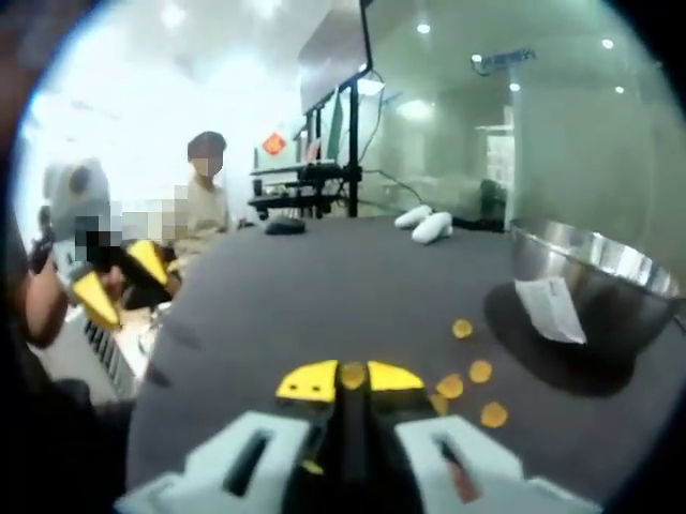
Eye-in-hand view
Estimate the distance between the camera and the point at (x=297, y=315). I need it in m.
I'd say 0.19 m.
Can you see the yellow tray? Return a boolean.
False
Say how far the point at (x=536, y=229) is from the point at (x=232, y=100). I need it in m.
That's roughly 3.99 m.
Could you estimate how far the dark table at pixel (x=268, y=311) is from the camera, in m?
The camera is 0.20 m from the dark table at pixel (x=268, y=311).
